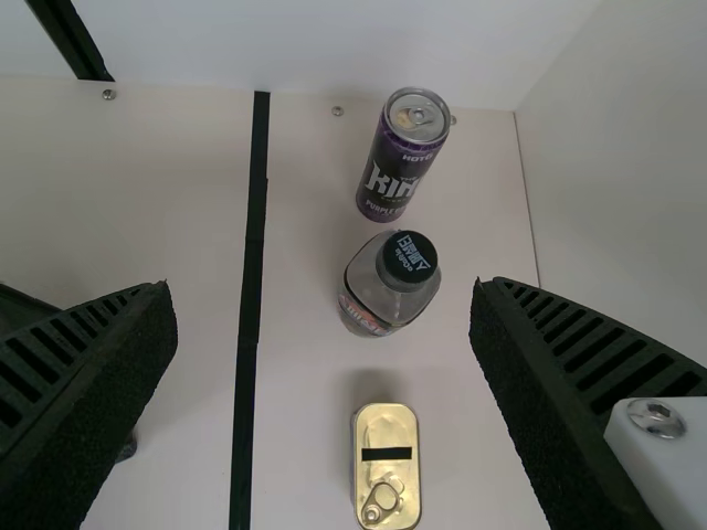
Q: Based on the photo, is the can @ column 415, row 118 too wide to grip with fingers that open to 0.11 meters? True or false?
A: false
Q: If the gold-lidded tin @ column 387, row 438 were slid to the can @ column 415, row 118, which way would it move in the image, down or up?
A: up
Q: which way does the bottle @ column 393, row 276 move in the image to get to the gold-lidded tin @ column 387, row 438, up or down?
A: down
